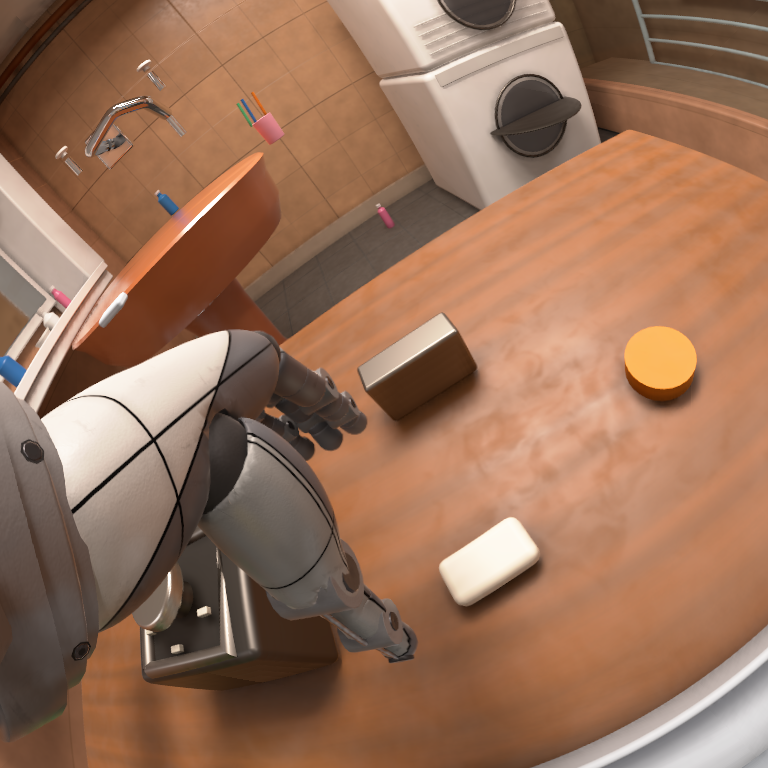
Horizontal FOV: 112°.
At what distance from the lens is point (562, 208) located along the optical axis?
0.451m

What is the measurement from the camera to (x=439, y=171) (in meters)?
2.138

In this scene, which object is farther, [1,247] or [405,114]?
[405,114]

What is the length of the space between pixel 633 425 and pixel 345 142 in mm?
2645

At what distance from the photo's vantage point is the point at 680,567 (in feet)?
0.619

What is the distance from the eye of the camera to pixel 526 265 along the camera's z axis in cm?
42.4

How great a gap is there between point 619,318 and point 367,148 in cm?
256.9

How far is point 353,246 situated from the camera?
8.205ft

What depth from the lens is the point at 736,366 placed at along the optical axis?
0.233 meters

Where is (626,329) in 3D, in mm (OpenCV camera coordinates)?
(224, -50, 311)

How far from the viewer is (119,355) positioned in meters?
1.085

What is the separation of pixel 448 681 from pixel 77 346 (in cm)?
138.3

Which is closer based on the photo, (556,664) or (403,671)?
(556,664)

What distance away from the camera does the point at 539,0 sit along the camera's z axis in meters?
1.117

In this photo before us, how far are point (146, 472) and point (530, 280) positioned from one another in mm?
427

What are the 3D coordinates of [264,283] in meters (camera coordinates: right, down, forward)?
(-0.887, -0.746, 2.749)

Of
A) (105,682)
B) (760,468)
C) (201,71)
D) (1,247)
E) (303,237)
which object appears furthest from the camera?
(303,237)

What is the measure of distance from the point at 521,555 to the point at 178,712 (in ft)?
1.388

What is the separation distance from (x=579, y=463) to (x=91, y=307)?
1.764m

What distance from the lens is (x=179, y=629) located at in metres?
0.240

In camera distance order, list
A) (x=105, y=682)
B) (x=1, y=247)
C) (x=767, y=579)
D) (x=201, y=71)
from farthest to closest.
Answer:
(x=201, y=71)
(x=1, y=247)
(x=105, y=682)
(x=767, y=579)

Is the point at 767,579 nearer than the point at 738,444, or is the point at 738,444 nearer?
the point at 767,579

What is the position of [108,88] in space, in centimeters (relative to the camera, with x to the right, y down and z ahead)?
(-171.9, -184.4, 150.6)
